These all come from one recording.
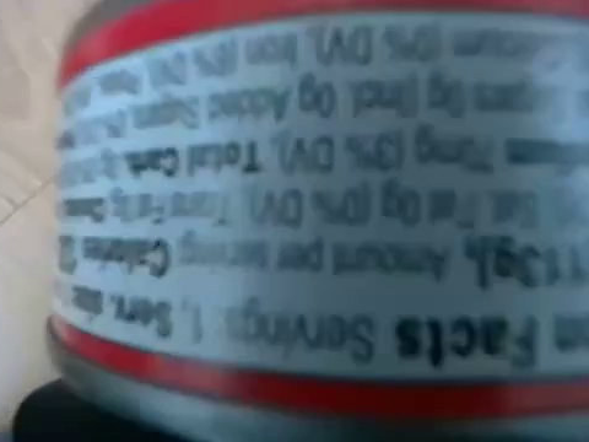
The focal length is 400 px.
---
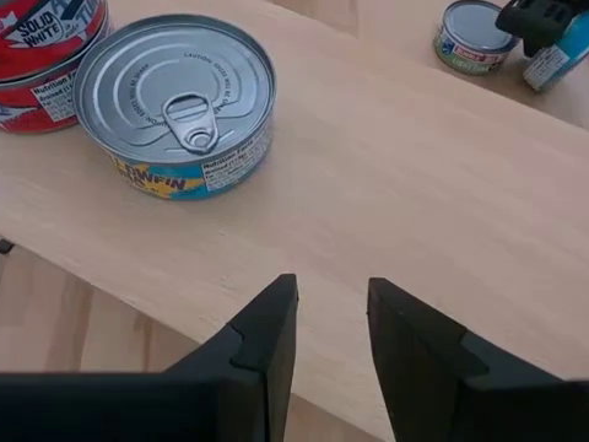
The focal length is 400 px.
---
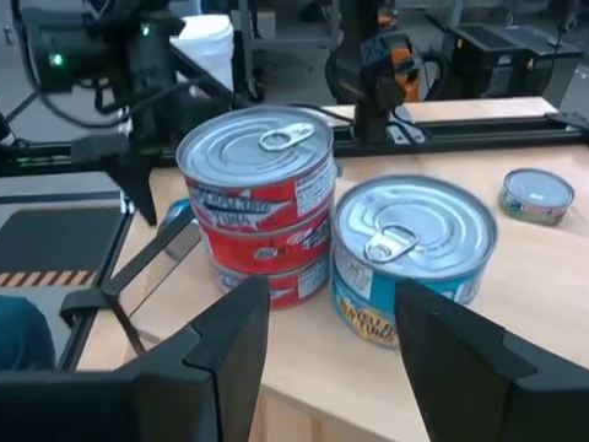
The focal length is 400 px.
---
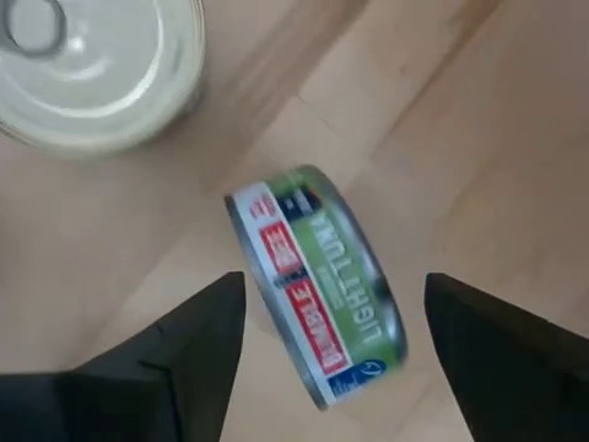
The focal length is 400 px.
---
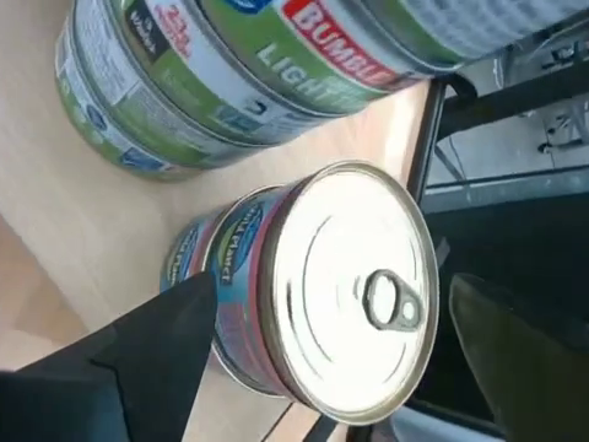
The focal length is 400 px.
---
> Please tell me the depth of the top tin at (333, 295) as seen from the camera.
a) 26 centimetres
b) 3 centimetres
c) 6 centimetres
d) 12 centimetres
d
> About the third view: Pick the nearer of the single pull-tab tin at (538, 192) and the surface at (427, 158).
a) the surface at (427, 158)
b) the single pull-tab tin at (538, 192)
b
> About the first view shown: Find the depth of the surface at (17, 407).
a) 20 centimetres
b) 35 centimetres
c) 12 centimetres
c
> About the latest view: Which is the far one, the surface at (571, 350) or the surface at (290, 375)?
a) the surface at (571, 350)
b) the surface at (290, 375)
b
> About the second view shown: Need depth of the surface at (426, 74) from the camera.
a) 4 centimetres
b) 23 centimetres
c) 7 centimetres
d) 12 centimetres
b
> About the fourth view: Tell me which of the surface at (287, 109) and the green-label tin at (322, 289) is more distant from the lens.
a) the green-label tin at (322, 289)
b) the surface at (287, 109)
b
